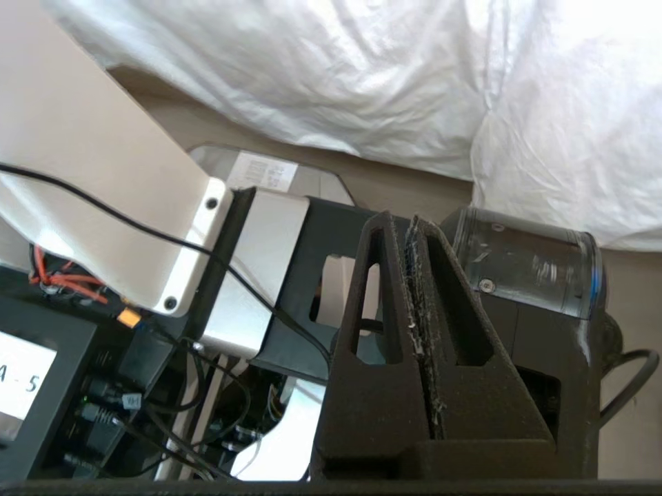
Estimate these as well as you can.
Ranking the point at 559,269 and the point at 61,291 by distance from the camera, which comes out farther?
the point at 61,291
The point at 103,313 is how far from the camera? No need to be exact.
approximately 39 centimeters
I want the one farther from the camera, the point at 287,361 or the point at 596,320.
the point at 287,361
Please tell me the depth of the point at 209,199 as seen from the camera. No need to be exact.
approximately 42 centimeters
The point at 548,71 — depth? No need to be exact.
approximately 44 centimeters
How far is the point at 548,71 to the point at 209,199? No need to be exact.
approximately 36 centimeters
